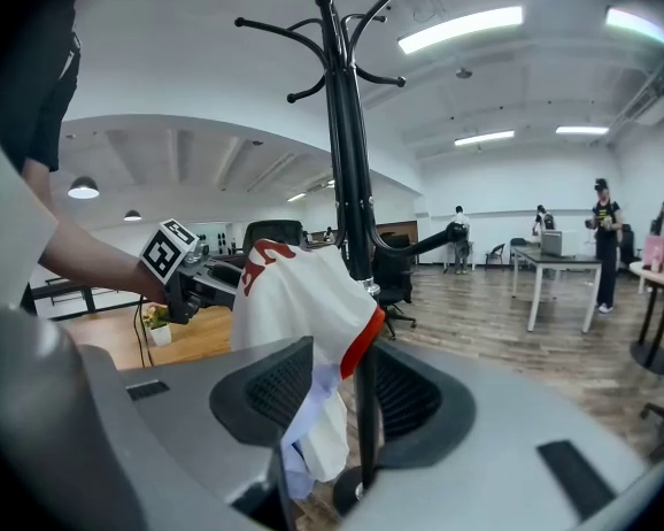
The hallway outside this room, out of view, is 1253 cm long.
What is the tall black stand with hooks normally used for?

It is used for hanging coats, hats and other clothes.

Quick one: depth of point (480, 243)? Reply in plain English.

From the viewpoint of this photo, point (480, 243) is 358 centimeters away.

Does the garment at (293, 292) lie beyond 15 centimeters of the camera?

Yes.

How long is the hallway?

1253 cm

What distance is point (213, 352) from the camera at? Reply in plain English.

In camera coordinates, point (213, 352) has a depth of 46 centimeters.

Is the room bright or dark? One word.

Bright

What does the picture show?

A wide-angle gripper view of a white cloth with red parts by a black coat rack, with an arm holding a marker-tagged device and people in a large room behind.

